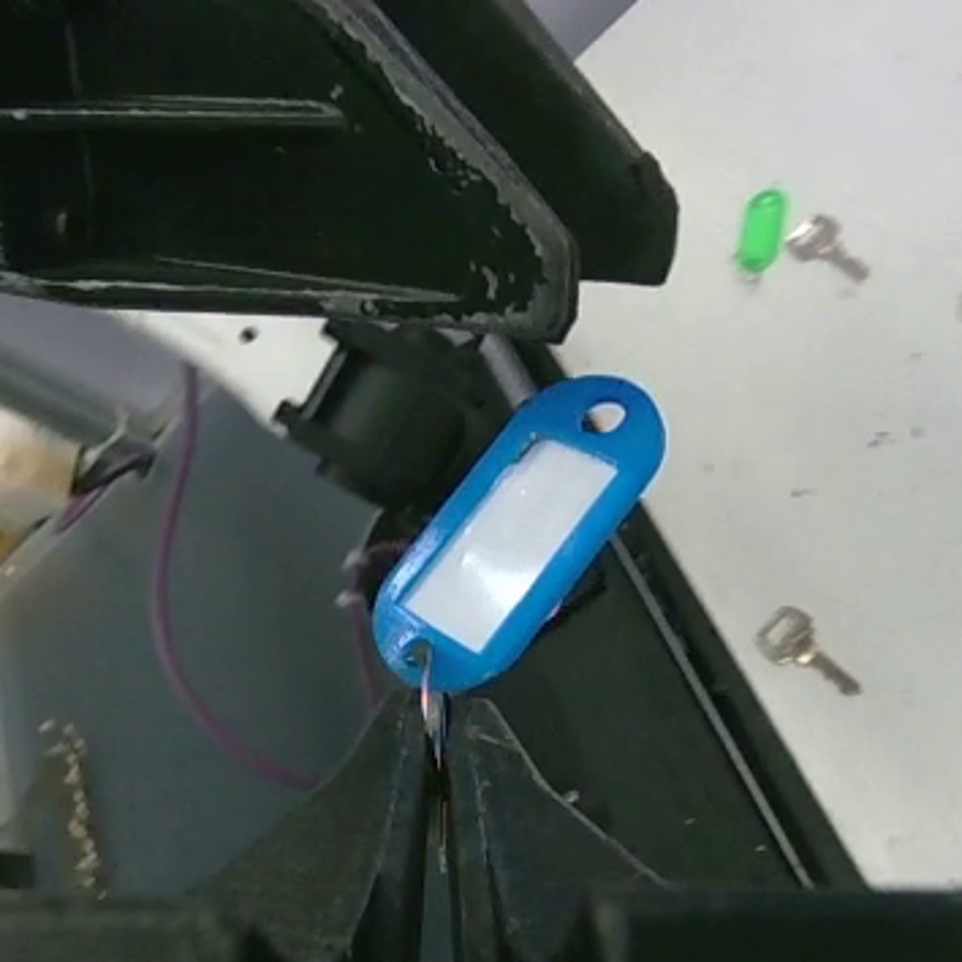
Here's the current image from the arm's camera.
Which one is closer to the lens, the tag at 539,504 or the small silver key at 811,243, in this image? The tag
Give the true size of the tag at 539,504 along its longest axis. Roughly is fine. 5 centimeters
